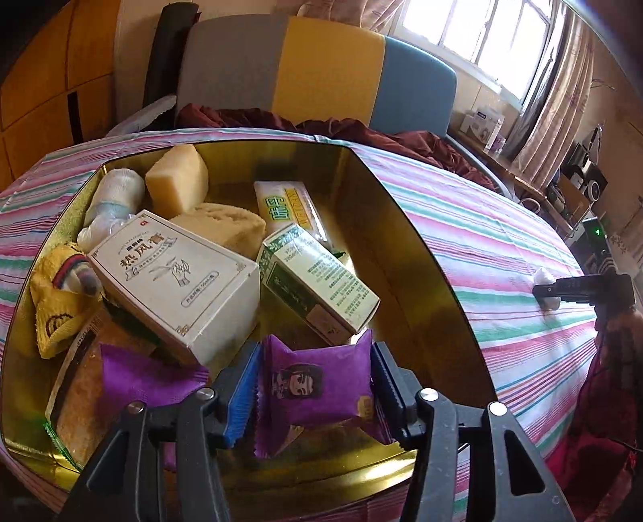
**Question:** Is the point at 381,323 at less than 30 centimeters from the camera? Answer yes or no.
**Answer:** yes

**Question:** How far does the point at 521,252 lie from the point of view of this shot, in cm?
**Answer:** 32.9

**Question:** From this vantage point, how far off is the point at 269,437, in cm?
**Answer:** 8.8

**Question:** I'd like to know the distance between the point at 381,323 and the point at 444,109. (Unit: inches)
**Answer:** 43.1

